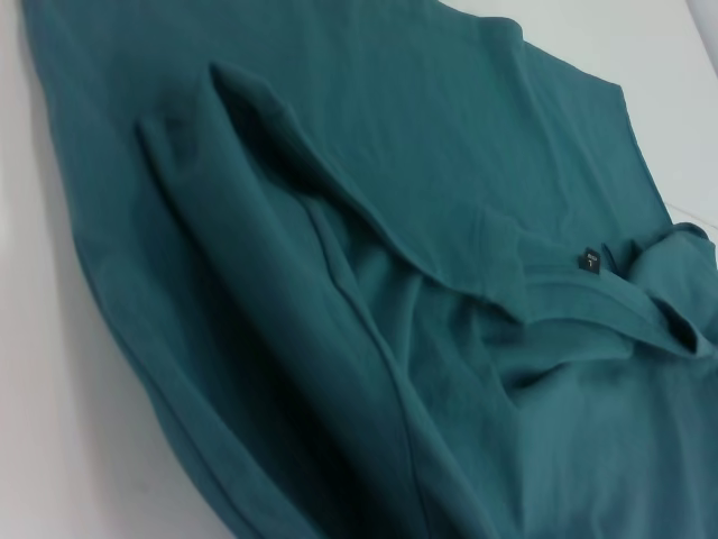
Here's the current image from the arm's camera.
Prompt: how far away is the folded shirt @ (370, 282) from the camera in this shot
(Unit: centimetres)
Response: 31.9 cm

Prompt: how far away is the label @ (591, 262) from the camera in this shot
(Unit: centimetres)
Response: 46.7 cm

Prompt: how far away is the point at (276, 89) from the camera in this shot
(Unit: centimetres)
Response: 33.1 cm

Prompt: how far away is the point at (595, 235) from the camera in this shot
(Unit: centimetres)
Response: 49.3 cm

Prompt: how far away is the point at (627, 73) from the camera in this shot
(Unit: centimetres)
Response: 69.2 cm

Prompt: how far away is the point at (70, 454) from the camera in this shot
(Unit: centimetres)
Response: 20.8 cm

